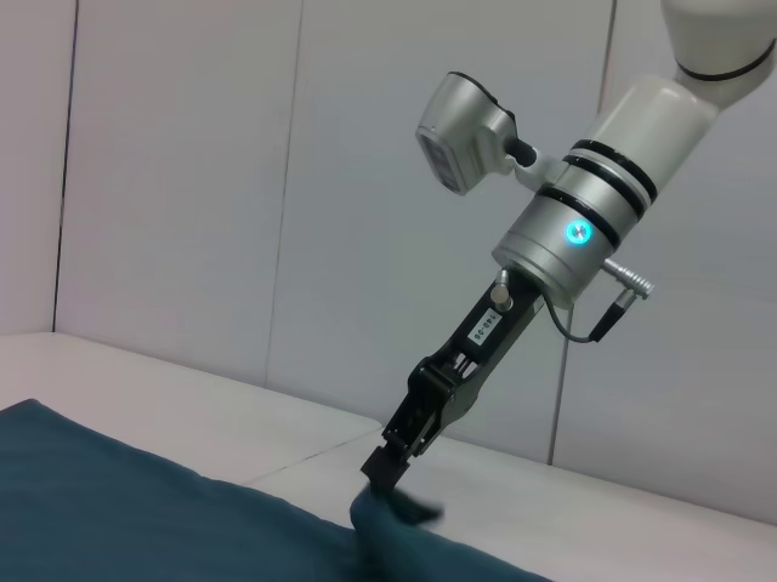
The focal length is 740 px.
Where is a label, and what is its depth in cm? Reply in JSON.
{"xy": [492, 318], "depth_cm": 49.0}
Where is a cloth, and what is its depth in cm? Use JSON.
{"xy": [95, 509], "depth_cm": 54.7}
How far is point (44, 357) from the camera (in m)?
0.983
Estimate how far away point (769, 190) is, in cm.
70.5
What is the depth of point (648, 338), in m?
0.759
